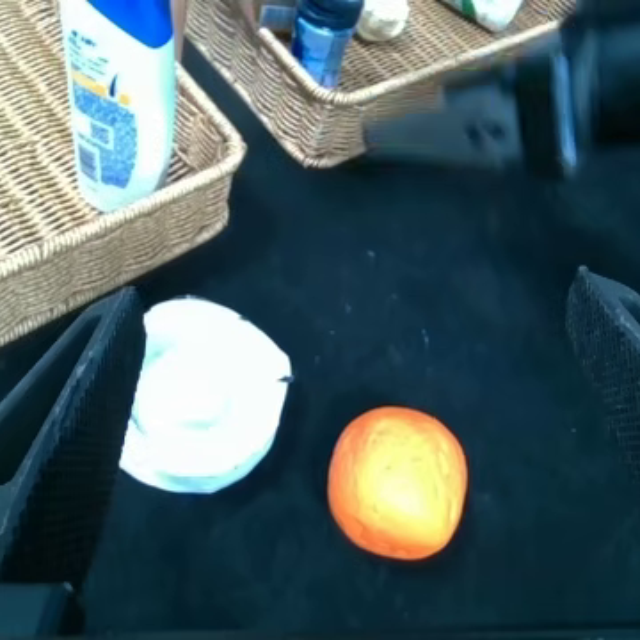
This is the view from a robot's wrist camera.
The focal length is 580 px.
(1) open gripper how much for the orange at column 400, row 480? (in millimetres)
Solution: 68 millimetres.
